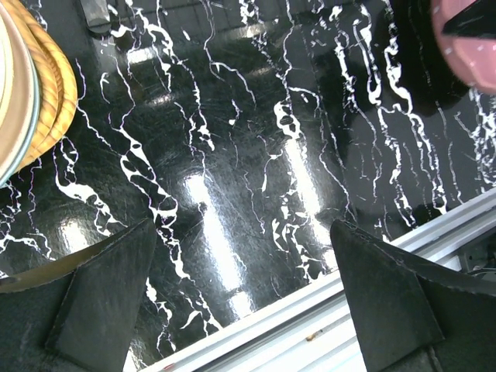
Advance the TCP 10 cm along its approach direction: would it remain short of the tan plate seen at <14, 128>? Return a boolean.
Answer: false
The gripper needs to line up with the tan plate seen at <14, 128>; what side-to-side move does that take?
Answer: left: 147 mm
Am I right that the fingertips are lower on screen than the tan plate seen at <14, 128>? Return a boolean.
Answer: true
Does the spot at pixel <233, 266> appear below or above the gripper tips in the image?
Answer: below
